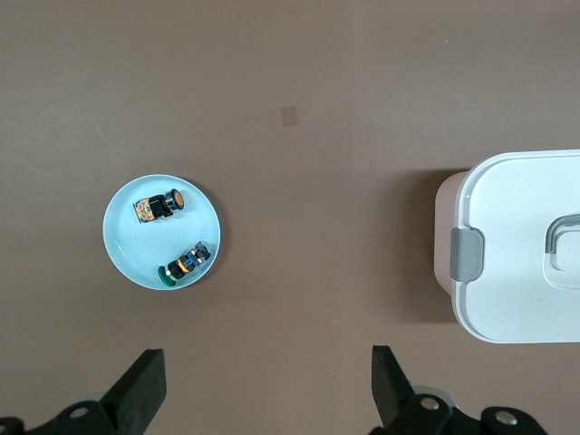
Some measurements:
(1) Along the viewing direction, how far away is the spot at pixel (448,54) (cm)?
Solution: 53.2cm
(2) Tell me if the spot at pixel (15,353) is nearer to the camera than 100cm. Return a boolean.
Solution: true
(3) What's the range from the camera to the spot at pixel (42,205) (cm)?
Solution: 56.1cm
